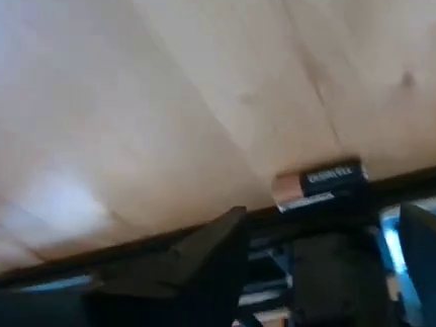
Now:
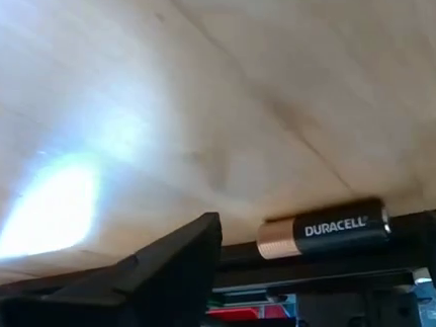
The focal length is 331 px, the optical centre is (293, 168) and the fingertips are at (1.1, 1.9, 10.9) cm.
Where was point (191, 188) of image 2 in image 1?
[236, 134]
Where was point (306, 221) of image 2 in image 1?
[308, 175]
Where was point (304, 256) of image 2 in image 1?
[307, 208]
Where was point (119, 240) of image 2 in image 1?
[152, 201]
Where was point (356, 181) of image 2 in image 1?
[346, 138]
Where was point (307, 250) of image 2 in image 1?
[309, 203]
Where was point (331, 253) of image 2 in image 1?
[325, 205]
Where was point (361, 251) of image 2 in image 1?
[345, 204]
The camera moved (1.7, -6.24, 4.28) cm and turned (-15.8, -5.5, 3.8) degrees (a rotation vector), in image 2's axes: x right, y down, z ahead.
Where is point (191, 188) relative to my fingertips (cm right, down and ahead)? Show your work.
Match in image 1: (236, 134)
Lens distortion: small
Corrected for the turn = (236, 134) rotated by (15.8, 5.5, -3.8) degrees = (260, 41)
Shift in y = 41 - 188 = -147 px
Pixels from centre = 41 - 168 = -127 px
Depth = (focal length × move down - pixels from centre × move ahead) / shift = (331 × (-6.24) - (-127) × 4.28) / (-147) = (-2065.44 - (-543.56)) / (-147) = -1521.88 / (-147) = 10.4 cm
Right of the camera = (x - centre x) × depth / focal length = (191 - 293) × 10.4 / 331 = -3.2 cm
Down from the camera = (y - centre y) × depth / focal length = (188 - 168) × 10.4 / 331 = 0.6 cm
From the fingertips = (right, down, depth) - fingertips = (-3.2, 0.6, 10.4) - (1.1, 1.9, 10.9) = (-4.3, -1.3, -0.5) cm
Between the fingers? maybe
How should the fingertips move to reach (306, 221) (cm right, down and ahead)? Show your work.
Match in image 1: (308, 175)
Lens distortion: small
Corrected for the turn = (308, 175) rotated by (15.8, 5.5, -3.8) degrees = (339, 79)
Shift in y = 79 - 221 = -142 px
Pixels from centre = 79 - 168 = -89 px
Depth = (focal length × move down - pixels from centre × move ahead) / shift = (331 × (-6.24) - (-89) × 4.28) / (-142) = (-2065.44 - (-380.92)) / (-142) = -1684.52 / (-142) = 11.9 cm
Right of the camera = (x - centre x) × depth / focal length = (306 - 293) × 11.9 / 331 = 0.5 cm
Down from the camera = (y - centre y) × depth / focal length = (221 - 168) × 11.9 / 331 = 1.9 cm
From the fingertips = (right, down, depth) - fingertips = (0.5, 1.9, 11.9) - (1.1, 1.9, 10.9) = (-0.6, 0.0, 1.0) cm
Between the fingers? maybe
